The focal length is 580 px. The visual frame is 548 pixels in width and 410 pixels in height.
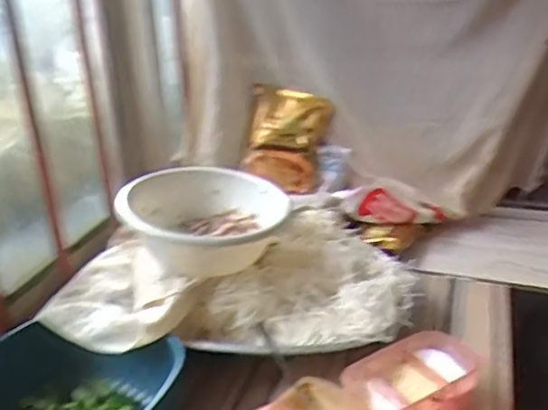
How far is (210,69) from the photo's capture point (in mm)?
1416

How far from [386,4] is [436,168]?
350mm

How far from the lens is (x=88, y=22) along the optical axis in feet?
3.237

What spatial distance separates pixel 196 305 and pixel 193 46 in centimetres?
75.1

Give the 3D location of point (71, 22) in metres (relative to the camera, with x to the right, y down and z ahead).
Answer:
(-0.339, -0.307, 0.972)

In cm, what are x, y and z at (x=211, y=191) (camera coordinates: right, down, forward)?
(-11.2, -2.3, 103.7)

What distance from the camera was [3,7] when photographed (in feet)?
2.571

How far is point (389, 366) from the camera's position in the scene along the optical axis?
0.775 meters

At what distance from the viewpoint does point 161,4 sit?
3.899 feet

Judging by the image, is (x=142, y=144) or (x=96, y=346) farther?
(x=142, y=144)

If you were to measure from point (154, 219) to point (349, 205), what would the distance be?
381 mm

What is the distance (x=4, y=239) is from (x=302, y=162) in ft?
2.047

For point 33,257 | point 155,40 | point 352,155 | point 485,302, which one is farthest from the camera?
point 352,155

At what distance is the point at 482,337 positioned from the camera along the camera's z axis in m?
1.034

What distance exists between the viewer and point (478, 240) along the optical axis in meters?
1.147

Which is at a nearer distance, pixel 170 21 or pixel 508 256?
pixel 508 256

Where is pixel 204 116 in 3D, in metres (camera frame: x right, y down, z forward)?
(-0.165, -0.211, 1.387)

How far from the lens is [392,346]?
79.8cm

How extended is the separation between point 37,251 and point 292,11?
2.293 feet

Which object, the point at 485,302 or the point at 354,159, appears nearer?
the point at 485,302

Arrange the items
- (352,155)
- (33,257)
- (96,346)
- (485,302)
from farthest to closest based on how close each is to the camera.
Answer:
(352,155) → (485,302) → (33,257) → (96,346)

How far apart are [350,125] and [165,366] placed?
0.668 m

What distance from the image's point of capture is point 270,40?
131.2 centimetres
